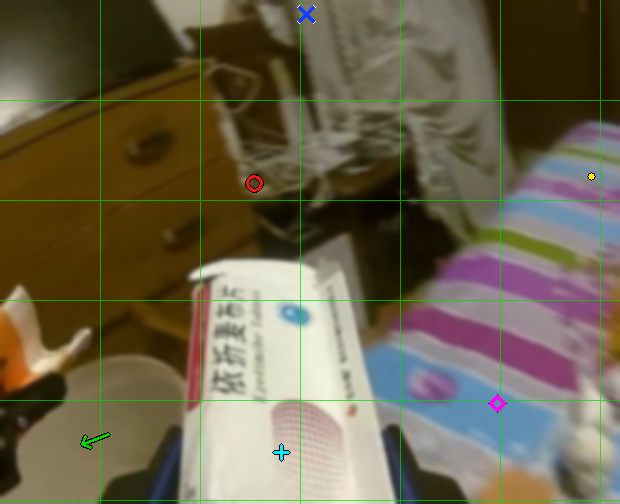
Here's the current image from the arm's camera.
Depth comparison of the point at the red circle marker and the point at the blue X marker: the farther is the point at the blue X marker.
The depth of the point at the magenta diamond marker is 331 mm.
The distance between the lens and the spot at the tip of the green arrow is 454 mm.
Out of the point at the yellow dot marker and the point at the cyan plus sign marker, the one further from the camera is the point at the yellow dot marker.
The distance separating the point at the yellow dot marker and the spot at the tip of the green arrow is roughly 932 mm.
